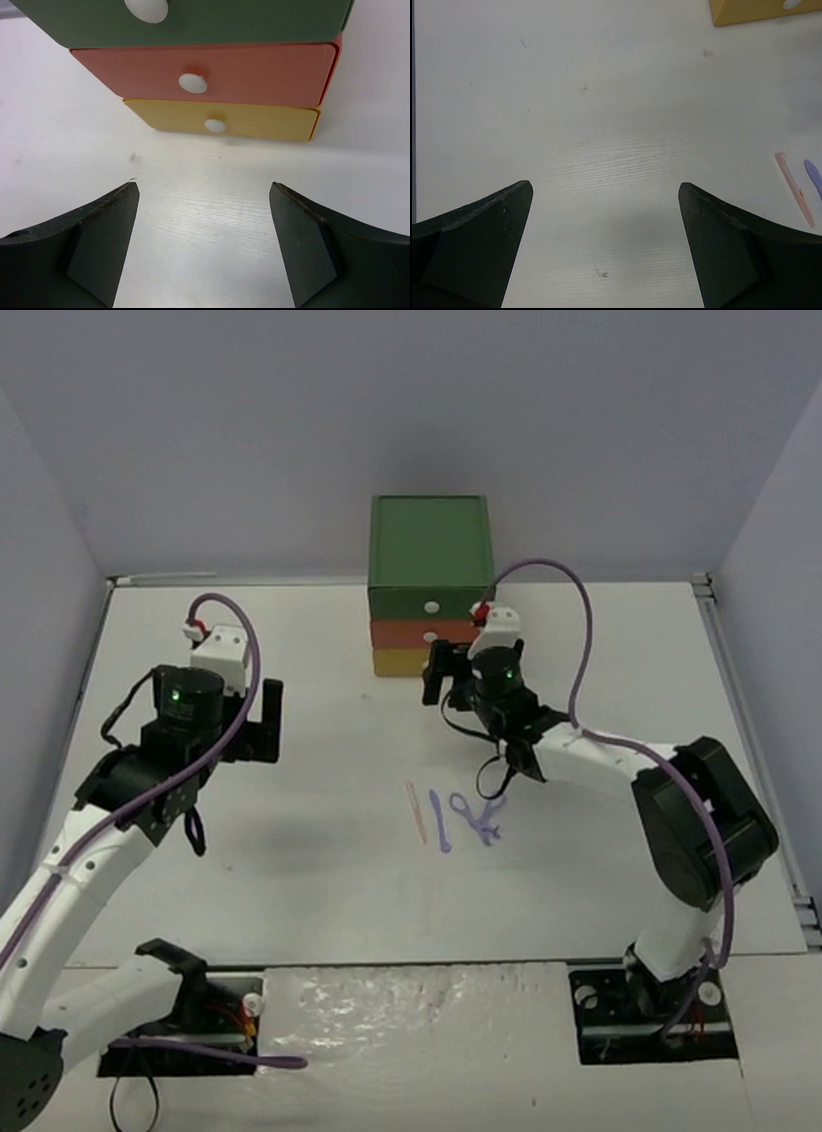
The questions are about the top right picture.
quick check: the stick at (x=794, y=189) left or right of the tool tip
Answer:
From what I can see, right.
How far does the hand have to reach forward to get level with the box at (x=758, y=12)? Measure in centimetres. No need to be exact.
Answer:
Approximately 30 cm.
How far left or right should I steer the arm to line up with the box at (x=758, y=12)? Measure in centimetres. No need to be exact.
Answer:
Should be 21 cm right.
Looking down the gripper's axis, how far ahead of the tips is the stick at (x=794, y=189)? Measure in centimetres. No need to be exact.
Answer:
Something like 10 cm.
